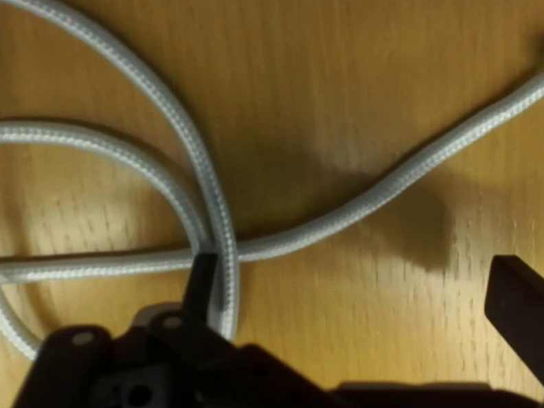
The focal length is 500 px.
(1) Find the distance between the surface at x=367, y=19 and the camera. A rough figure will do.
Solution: 16 cm
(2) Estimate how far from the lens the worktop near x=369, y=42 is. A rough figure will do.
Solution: 16 cm
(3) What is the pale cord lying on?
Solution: A wooden surface.
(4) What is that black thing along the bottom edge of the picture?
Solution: It is part of the gripper.
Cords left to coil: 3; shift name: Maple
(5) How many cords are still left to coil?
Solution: There are 3 cords left to coil.
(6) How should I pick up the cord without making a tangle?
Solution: Grip one strand gently and lift slowly so the loops can slide free without pulling tight.
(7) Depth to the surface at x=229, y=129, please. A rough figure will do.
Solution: 16 cm
